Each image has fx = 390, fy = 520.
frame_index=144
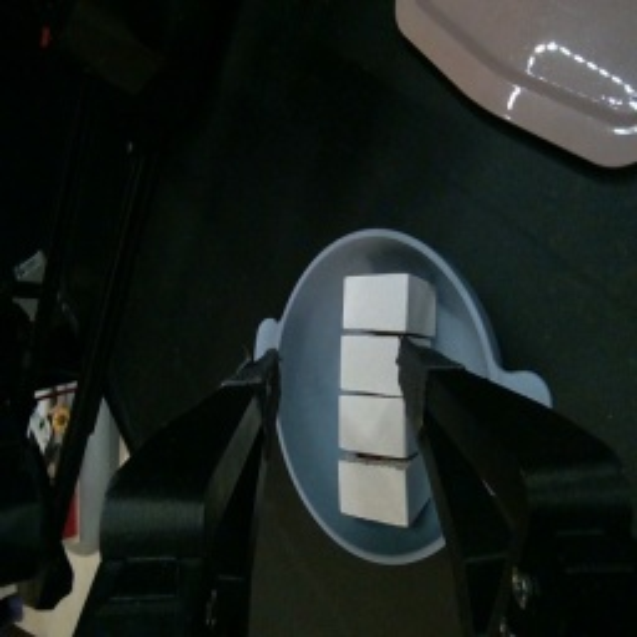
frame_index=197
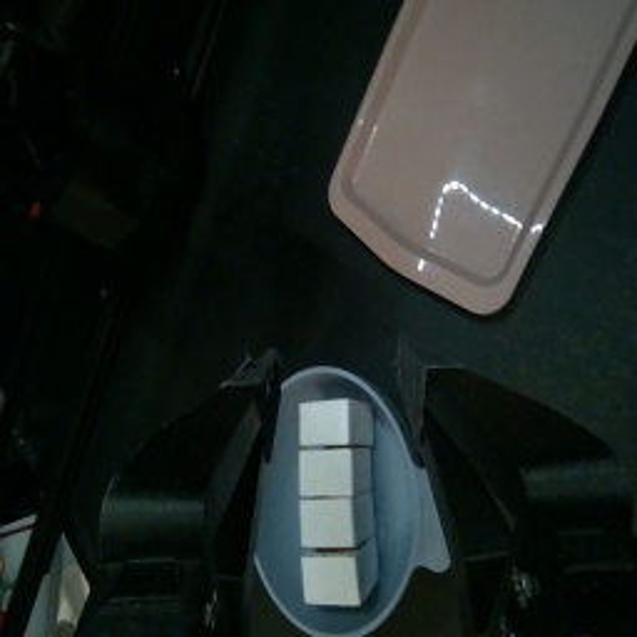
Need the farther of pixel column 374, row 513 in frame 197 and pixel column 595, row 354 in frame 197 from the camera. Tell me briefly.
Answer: Farther: pixel column 374, row 513 in frame 197
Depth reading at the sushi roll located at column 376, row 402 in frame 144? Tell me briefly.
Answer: Looks like 18.9 cm.
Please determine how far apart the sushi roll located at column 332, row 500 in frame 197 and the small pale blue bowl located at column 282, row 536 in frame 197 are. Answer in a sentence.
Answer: The distance is about 5.1 cm.
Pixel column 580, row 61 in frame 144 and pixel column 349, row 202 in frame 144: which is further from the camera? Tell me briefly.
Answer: Probably pixel column 349, row 202 in frame 144.
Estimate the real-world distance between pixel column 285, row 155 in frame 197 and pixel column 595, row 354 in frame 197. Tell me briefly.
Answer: Roughly 25.8 cm in a straight line.
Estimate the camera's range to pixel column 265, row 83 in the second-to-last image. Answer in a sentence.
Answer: I'd say 30.4 cm.
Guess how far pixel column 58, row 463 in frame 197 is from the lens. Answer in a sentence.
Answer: I'd estimate 42.5 cm.
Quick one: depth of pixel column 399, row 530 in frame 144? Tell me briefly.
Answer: Looks like 18.7 cm.
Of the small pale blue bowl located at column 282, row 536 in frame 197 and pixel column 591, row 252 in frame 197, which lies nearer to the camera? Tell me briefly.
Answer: Pixel column 591, row 252 in frame 197, I think.
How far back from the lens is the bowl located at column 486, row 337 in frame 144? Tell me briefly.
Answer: Somewhere near 15.6 cm.
